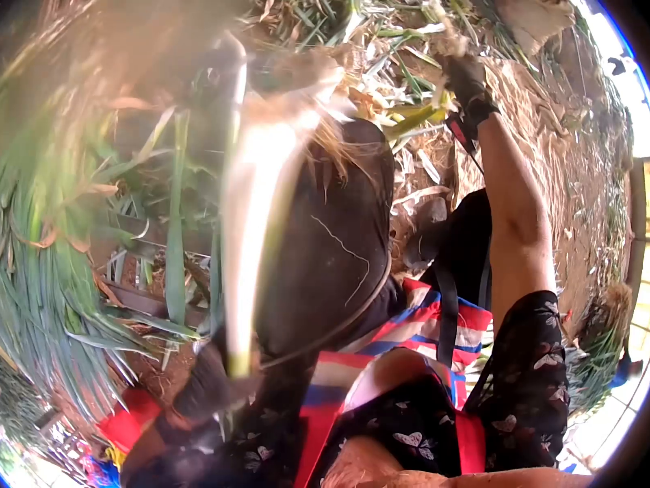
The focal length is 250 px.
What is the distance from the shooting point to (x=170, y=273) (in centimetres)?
35.9

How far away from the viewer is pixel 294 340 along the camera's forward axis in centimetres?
34.7

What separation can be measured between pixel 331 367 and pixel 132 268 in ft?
2.544

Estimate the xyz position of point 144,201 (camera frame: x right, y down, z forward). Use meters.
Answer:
(-0.567, -0.133, 0.629)

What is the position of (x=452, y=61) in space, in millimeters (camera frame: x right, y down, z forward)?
(222, -294, 288)

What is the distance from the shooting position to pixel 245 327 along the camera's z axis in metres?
0.246

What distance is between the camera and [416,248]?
782 millimetres

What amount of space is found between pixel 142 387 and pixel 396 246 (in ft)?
3.822

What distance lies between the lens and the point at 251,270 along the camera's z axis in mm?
243

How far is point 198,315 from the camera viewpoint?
40.0cm

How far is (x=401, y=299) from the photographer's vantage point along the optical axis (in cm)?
38.5

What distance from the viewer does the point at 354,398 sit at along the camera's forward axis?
19.5 cm

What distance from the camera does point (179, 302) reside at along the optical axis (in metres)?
0.375

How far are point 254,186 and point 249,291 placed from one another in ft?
0.350

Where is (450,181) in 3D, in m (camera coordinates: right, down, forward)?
(0.454, -0.218, 0.791)
